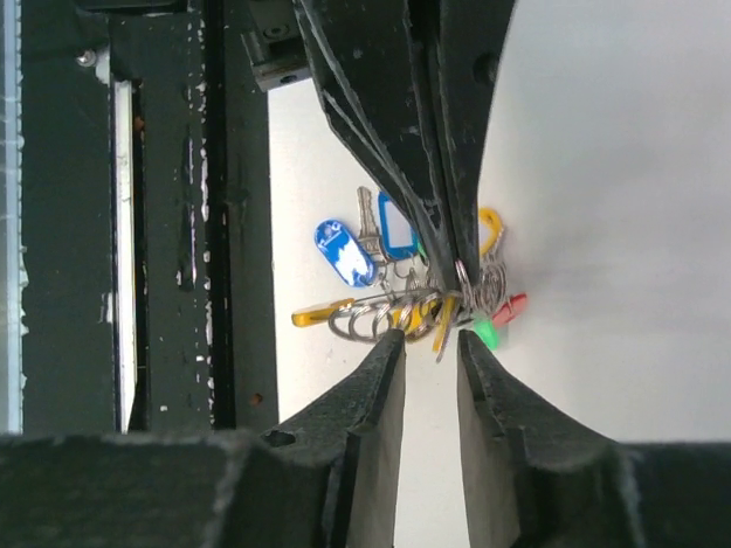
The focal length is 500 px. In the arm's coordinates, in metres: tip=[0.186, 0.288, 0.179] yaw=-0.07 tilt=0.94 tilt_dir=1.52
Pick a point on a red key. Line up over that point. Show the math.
Red key: pixel (516, 304)
Going straight down, the gripper lands at: (437, 321)
Error right in the image ≈ 0.050 m
Error up in the image ≈ 0.012 m
Image right, in the arm's axes = (cos(yaw), sin(yaw)) = (cos(-0.07), sin(-0.07)) = (0.998, -0.070)
Image up, in the arm's axes = (-sin(yaw), cos(yaw)) = (0.070, 0.998)
Move = error right × image right + error up × image up = 0.050 × (0.998, -0.070) + 0.012 × (0.070, 0.998) = (0.051, 0.008) m
Goal = tip + move = (0.186, 0.288) + (0.051, 0.008) = (0.237, 0.296) m
Distance to move = √(0.051² + 0.008²) = 0.052 m
Lined up to begin with (within 0.02 m)? 0.052 ≥ 0.02, so no
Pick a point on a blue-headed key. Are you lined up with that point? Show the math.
Blue-headed key: pixel (339, 248)
Going straight down, the gripper lands at: (437, 321)
Error right in the image ≈ -0.063 m
Error up in the image ≈ 0.047 m
Image right, in the arm's axes = (cos(yaw), sin(yaw)) = (cos(-0.07), sin(-0.07)) = (0.998, -0.070)
Image up, in the arm's axes = (-sin(yaw), cos(yaw)) = (0.070, 0.998)
Move = error right × image right + error up × image up = -0.063 × (0.998, -0.070) + 0.047 × (0.070, 0.998) = (-0.060, 0.051) m
Goal = tip + move = (0.186, 0.288) + (-0.060, 0.051) = (0.126, 0.339) m
Distance to move = √((-0.060)² + 0.051²) = 0.079 m
Lined up (within 0.02 m)? 0.079 ≥ 0.02, so no
